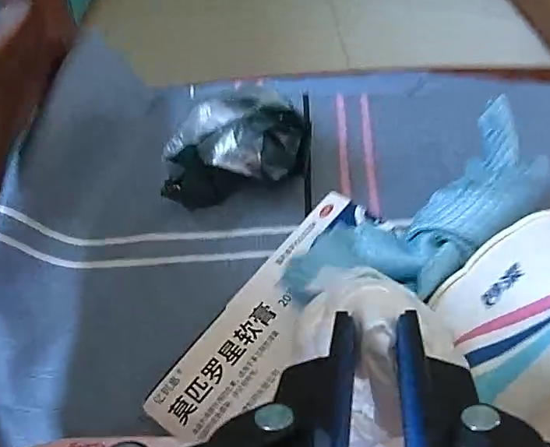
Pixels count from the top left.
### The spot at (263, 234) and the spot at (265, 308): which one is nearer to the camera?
The spot at (265, 308) is nearer the lens.

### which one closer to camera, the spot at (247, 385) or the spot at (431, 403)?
Pretty sure it's the spot at (431, 403).

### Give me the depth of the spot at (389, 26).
Somewhere near 113.2 centimetres.

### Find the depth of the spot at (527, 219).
Close to 17.4 centimetres.

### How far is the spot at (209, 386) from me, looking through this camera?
Somewhere near 17.2 centimetres.

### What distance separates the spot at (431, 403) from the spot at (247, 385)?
I'd say 10.1 centimetres.

